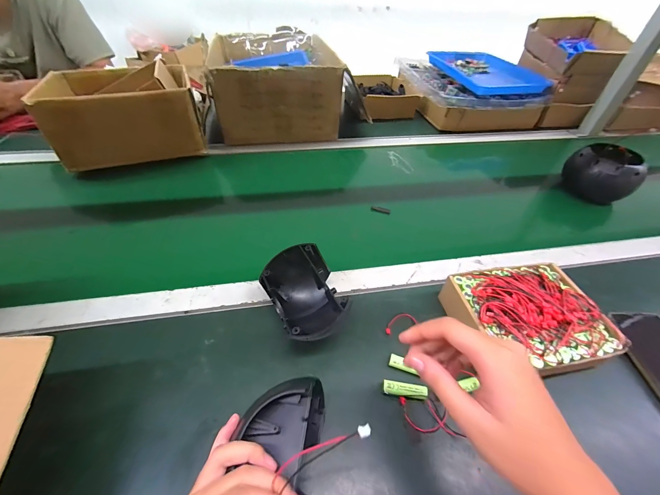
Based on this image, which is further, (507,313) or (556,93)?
(556,93)

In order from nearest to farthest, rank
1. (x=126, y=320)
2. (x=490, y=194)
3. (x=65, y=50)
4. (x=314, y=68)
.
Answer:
(x=126, y=320) < (x=314, y=68) < (x=490, y=194) < (x=65, y=50)

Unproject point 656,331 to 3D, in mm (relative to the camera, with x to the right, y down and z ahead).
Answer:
(437, 113, 387)

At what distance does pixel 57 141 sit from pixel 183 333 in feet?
1.640

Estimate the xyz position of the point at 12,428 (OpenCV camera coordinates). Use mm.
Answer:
(-243, 138, 221)

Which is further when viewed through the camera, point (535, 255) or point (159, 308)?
point (535, 255)

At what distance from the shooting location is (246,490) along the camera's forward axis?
0.637 ft

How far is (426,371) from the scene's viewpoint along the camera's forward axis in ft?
0.684

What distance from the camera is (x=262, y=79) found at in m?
0.643

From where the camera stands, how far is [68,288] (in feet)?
1.731

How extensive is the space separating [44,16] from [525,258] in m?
1.389

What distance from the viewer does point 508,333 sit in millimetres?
340

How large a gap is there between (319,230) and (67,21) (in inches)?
39.04

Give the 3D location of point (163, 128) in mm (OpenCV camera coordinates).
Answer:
(-367, -262, 635)

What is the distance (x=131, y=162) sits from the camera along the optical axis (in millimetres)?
665

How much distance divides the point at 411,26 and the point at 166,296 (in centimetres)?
229.2

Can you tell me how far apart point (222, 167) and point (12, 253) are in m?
0.412

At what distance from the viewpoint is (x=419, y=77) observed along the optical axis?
889mm

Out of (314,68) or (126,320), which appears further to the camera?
(314,68)

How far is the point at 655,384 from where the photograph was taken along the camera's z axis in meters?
0.350

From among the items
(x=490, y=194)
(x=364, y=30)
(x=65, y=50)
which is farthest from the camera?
(x=364, y=30)

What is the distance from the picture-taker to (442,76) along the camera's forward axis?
0.930 meters

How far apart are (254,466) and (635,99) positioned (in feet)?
4.636
